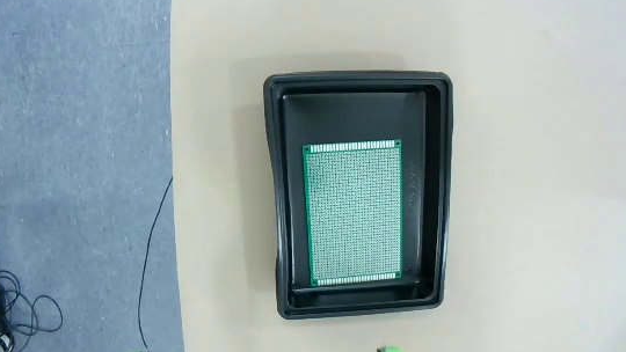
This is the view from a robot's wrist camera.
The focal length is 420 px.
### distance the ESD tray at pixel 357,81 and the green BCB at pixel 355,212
107 mm.

